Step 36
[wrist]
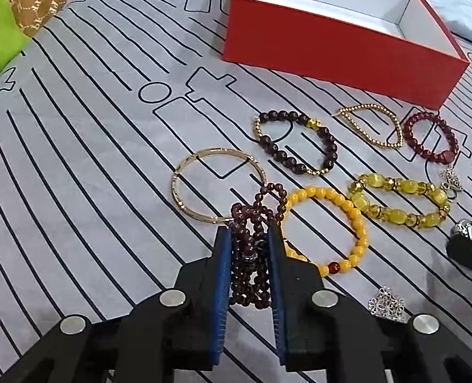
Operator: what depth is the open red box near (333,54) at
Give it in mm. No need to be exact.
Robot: 254mm
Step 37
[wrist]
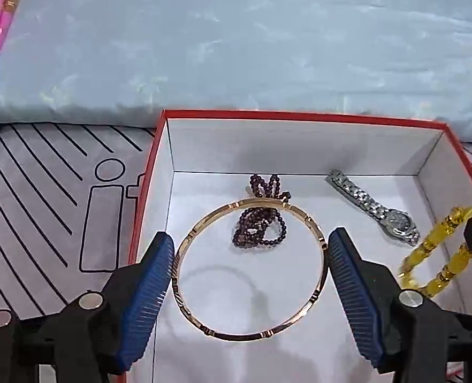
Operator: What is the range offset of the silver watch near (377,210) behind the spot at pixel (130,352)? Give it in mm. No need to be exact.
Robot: 174mm
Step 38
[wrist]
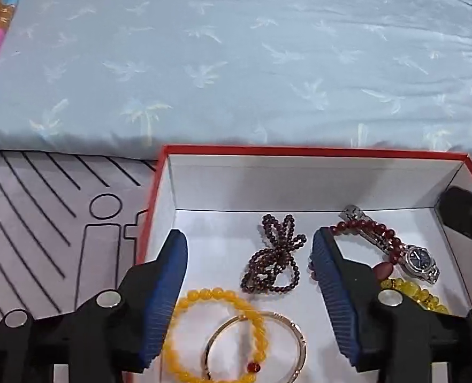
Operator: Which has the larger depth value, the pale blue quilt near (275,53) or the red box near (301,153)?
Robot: the pale blue quilt
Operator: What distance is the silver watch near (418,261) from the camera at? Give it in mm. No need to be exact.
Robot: 214mm
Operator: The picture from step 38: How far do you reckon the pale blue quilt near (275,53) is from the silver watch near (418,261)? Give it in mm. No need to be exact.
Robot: 260mm
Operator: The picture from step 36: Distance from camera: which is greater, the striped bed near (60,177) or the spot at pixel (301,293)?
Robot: the striped bed near (60,177)
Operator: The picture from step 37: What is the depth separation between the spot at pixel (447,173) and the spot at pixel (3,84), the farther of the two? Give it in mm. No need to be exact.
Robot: 40mm
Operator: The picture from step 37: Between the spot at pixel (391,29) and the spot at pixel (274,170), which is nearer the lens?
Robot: the spot at pixel (274,170)
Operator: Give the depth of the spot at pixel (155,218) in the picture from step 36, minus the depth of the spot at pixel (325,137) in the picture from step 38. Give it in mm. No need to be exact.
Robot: -60mm
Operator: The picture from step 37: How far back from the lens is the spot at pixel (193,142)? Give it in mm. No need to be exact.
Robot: 241mm
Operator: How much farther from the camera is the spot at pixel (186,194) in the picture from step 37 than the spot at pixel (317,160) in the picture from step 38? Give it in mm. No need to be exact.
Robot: 46mm
